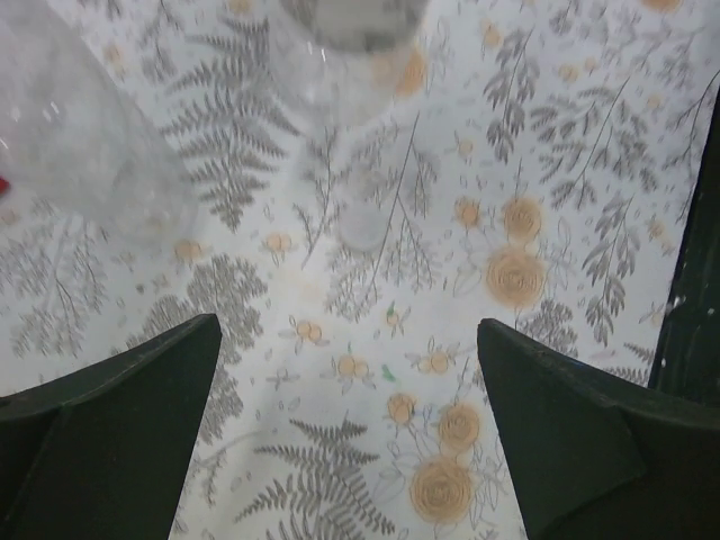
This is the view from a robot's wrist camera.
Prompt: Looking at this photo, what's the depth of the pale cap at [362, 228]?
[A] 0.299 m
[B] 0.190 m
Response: A

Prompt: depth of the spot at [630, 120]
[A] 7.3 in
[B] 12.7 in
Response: B

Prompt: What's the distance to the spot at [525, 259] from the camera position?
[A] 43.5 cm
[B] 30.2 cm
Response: B

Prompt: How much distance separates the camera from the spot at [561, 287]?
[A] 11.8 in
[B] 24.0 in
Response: A

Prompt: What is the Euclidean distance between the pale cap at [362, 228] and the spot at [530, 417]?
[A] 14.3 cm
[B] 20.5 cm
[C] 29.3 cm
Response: B

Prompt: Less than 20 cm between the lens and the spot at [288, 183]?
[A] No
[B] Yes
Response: A

